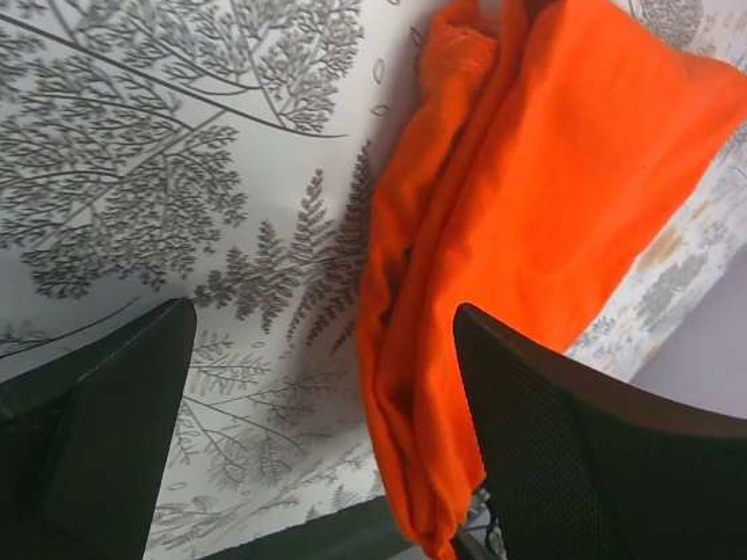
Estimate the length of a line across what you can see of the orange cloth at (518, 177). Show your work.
True size ~ 15.2 cm
Edges: (366, 413), (625, 13)
Size in the image = sqrt((625 - 366)**2 + (413 - 13)**2) = 477 px
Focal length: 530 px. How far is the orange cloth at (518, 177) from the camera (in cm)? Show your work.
Depth = focal length * true size / size in the image = 530 * 15.2 / 477 = 16.9 cm
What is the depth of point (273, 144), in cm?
13.7
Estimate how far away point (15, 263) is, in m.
0.11
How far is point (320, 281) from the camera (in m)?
0.18
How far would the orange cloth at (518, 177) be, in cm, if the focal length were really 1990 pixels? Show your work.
Depth = focal length * true size / size in the image = 1990 * 15.2 / 477 = 63.4 cm
